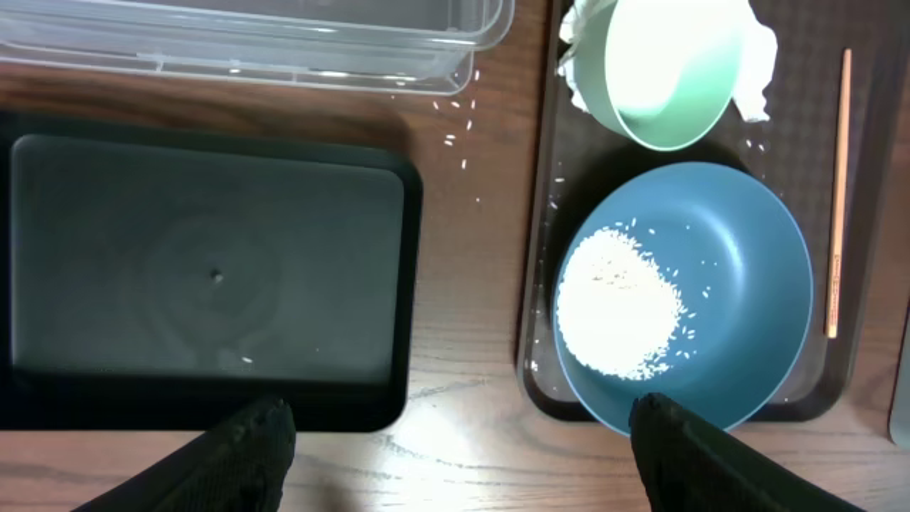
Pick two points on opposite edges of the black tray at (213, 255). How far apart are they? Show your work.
Actual span ≈ 25.5 cm
Edge pixels: (11, 271), (415, 273)
Apparent span = √((415 - 11)² + (273 - 271)²) = 404 px
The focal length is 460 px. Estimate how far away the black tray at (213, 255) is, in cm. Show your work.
Distance = focal length · actual span / apparent span = 460 · 25.5 / 404 = 29.0 cm
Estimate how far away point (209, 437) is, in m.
0.073
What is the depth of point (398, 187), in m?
0.324
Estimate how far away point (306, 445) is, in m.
0.337
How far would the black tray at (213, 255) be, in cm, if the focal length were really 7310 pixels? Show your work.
Distance = focal length · actual span / apparent span = 7310 · 25.5 / 404 = 461.4 cm
